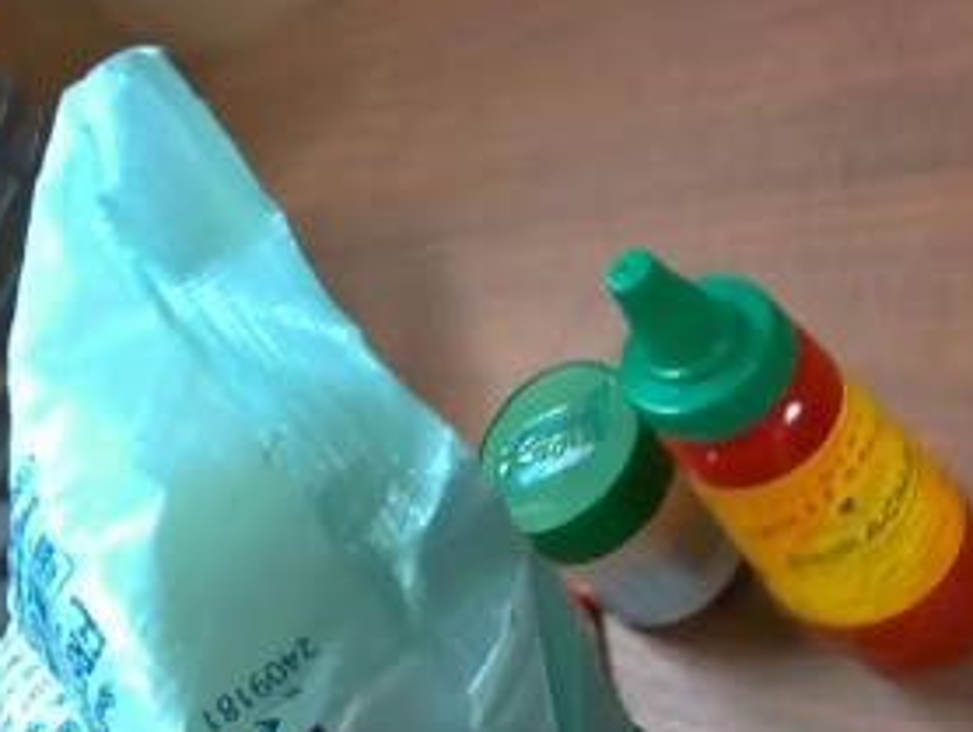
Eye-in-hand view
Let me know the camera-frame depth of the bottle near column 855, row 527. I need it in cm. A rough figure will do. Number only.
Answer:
29
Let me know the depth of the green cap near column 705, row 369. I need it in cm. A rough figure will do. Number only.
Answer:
26
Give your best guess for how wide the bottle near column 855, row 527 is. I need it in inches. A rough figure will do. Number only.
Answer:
2
